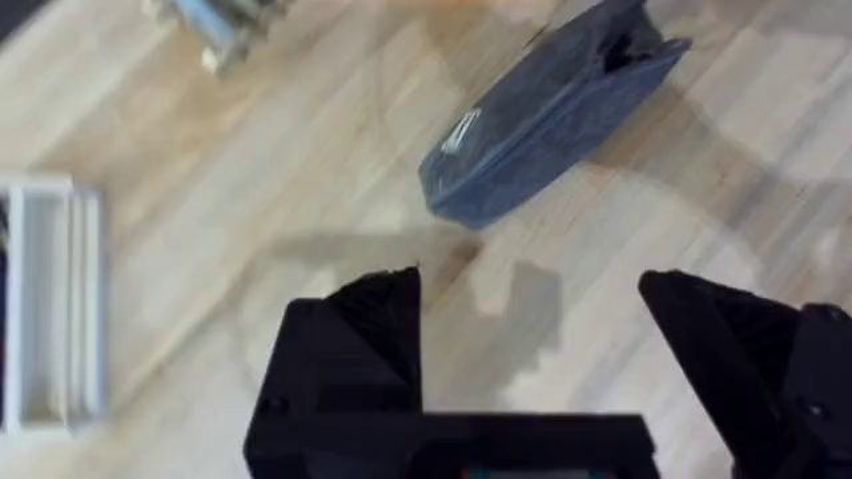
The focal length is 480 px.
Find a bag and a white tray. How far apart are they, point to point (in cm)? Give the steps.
Bag: at (541, 120), depth ≈ 32.9 cm
White tray: at (48, 306), depth ≈ 36.8 cm
Offset across the image ≈ 38.8 cm
Depth offset = 36.8 − 32.9 = 3.9 cm
Total distance = √(offset across the image² + depth offset²) = √(38.8² + 3.9²) = 39.0 cm
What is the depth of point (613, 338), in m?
0.42
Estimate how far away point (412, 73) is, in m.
0.42
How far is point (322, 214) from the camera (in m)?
0.41
